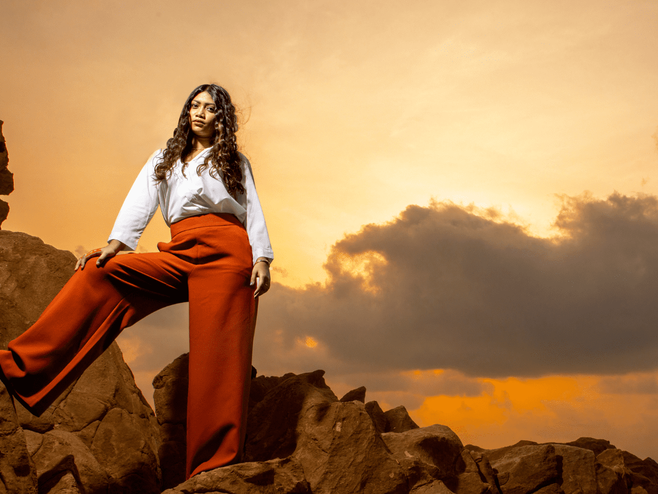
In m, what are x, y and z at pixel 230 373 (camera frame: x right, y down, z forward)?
(-0.58, 0.75, 4.11)

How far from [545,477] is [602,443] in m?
2.80

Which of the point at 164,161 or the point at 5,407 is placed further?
the point at 164,161

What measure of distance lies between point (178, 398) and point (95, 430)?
70 centimetres

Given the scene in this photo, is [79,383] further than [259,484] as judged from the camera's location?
Yes

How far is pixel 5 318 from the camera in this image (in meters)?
5.48

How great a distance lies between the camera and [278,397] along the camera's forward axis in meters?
5.30

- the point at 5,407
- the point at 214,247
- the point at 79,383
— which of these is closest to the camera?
the point at 5,407

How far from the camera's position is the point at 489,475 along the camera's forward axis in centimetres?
560

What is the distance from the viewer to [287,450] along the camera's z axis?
478 centimetres

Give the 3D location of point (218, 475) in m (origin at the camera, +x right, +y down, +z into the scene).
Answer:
(-0.58, 1.22, 3.72)

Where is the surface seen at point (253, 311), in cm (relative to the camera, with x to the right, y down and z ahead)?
(-46, 40, 429)

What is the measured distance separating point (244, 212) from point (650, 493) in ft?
18.8

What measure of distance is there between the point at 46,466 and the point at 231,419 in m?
1.08

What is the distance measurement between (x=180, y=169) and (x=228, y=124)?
434 millimetres

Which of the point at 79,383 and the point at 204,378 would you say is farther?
the point at 79,383

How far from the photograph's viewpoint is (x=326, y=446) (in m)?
4.49

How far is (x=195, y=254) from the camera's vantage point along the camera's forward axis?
13.8 ft

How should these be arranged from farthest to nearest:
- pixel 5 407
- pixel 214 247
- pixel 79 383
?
1. pixel 79 383
2. pixel 214 247
3. pixel 5 407

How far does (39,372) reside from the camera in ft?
12.6

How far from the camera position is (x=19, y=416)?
4.82 meters

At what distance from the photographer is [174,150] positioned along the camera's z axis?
451 centimetres

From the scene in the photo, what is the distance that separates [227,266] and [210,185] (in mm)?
525
